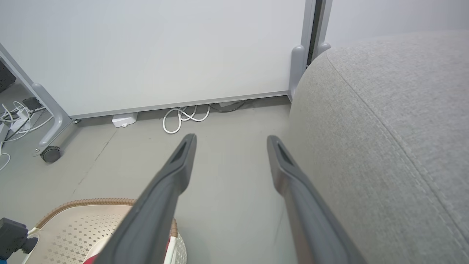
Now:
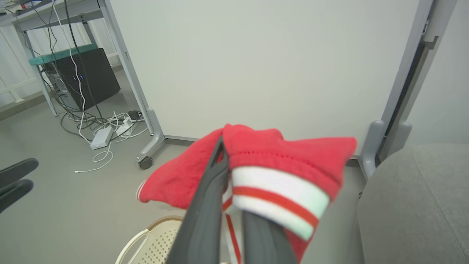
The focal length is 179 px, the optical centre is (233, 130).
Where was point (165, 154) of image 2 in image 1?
[78, 140]
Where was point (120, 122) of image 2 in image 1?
[14, 116]
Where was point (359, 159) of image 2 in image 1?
[288, 94]
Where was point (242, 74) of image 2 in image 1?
[135, 10]
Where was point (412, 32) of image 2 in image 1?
out of view
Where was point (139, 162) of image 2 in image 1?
[41, 155]
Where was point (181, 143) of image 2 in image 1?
[100, 122]
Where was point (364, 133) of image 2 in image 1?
[287, 63]
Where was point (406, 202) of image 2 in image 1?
[322, 102]
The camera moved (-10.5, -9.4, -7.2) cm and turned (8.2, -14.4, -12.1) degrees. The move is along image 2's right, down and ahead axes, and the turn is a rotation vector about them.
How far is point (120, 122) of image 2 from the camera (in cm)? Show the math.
Match in image 1: (14, 116)
Lens distortion: too large to triangulate
Depth ≈ 126.9 cm
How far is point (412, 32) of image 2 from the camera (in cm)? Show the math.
Match in image 1: out of view, so can't triangulate
Depth ≈ 43.6 cm
